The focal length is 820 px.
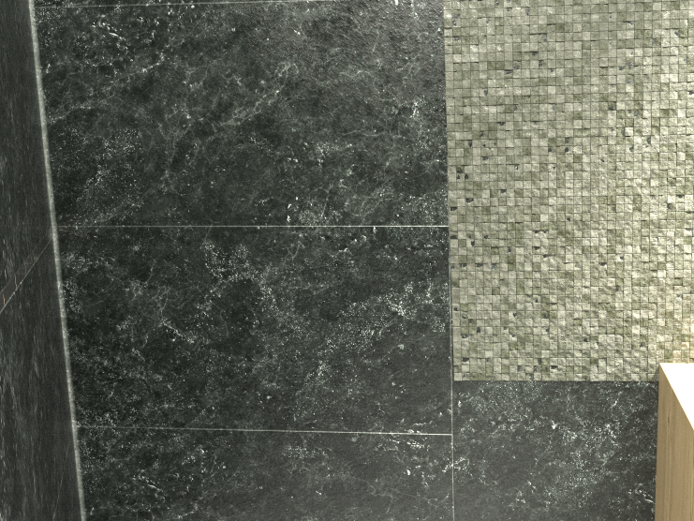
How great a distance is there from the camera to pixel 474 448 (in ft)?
6.93

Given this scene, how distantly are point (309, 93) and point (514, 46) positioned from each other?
20.3 inches

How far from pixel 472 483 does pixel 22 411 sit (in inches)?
44.5

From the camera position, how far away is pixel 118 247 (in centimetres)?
223

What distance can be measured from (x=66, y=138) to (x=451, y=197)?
1.00 meters

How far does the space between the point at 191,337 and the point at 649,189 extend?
4.06 ft

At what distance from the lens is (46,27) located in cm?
217

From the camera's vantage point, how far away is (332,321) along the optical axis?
7.02 ft

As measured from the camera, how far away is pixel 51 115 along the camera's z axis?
2212 mm

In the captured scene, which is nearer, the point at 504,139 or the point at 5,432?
the point at 5,432

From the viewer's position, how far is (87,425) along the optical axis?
7.70 ft

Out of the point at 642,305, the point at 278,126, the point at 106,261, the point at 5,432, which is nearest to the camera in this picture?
the point at 5,432

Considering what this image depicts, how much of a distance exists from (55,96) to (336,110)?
0.73 metres

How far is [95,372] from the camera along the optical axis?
7.59ft

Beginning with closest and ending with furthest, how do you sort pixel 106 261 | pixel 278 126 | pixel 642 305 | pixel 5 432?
pixel 5 432 < pixel 642 305 < pixel 278 126 < pixel 106 261

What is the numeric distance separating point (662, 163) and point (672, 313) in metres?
0.37

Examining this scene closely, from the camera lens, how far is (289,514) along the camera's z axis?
2263mm

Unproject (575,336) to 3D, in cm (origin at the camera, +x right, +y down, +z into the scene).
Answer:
(57, 19, 200)

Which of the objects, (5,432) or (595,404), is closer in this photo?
(5,432)

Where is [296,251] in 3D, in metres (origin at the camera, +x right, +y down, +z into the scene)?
(-0.13, -0.02, 2.13)

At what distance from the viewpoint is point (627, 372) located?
199 centimetres

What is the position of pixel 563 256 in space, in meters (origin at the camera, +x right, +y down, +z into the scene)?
(0.53, -0.01, 1.97)
